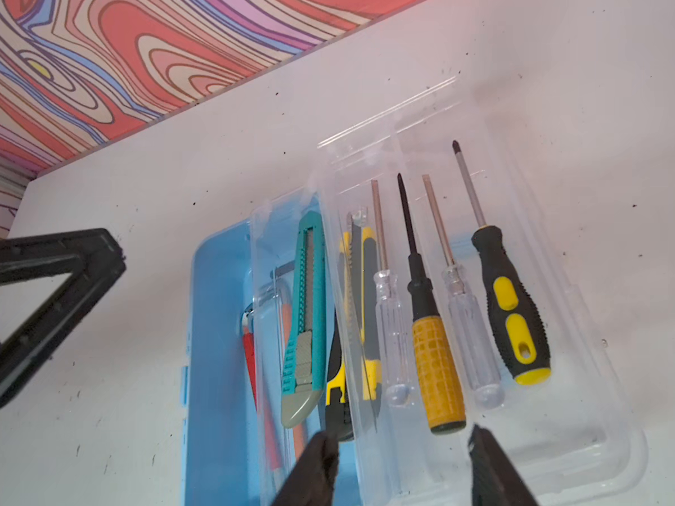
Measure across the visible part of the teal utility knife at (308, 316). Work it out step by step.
True size ≈ 15.6 cm
Edge pixels: (299, 423), (318, 213)
Size in pixels = √((318 - 299)² + (423 - 213)²) = 211 px
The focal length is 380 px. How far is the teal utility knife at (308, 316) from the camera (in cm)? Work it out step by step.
Distance = focal length × true size / size in pixels = 380 × 15.6 / 211 = 28.1 cm
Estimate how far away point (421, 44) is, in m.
0.49
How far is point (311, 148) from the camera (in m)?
0.49
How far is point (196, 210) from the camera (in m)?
0.53
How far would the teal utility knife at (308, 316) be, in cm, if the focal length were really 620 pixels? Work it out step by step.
Distance = focal length × true size / size in pixels = 620 × 15.6 / 211 = 45.8 cm
